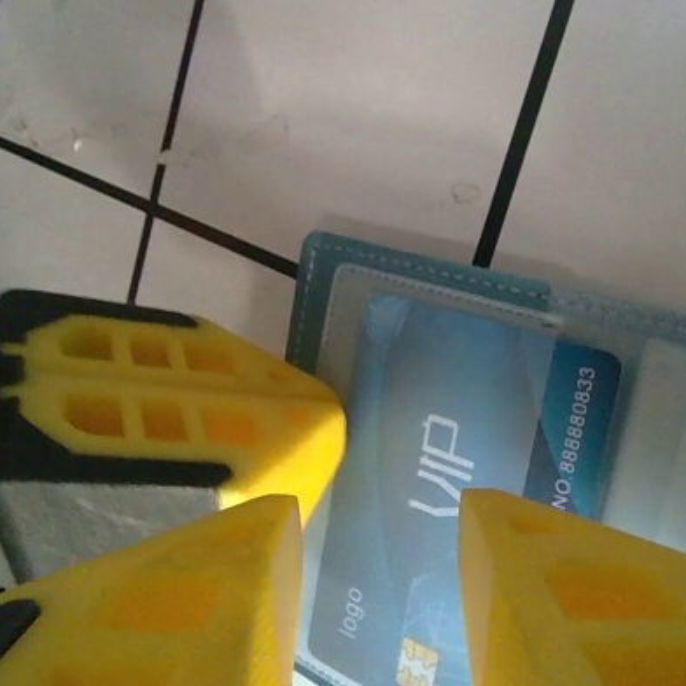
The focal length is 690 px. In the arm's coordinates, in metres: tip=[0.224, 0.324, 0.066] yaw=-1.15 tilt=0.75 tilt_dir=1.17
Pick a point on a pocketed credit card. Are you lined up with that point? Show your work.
Pocketed credit card: pixel (464, 398)
Going straight down, the gripper lands at: (506, 463)
Offset right in the image ≈ -0.009 m
Offset up in the image ≈ 0.012 m
Image right, in the arm's axes = (cos(yaw), sin(yaw)) = (cos(-1.15), sin(-1.15)) = (0.408, -0.913)
Image up, in the arm's axes = (-sin(yaw), cos(yaw)) = (0.913, 0.408)
Move = offset right · image right + offset up · image up = -0.009 · (0.408, -0.913) + 0.012 · (0.913, 0.408) = (0.007, 0.013) m
Target = tip + move = (0.224, 0.324) + (0.007, 0.013) = (0.231, 0.337) m
Length of the move = √(0.007² + 0.013²) = 0.015 m
Lined up (within 0.02 m)? 0.015 < 0.02, so yes
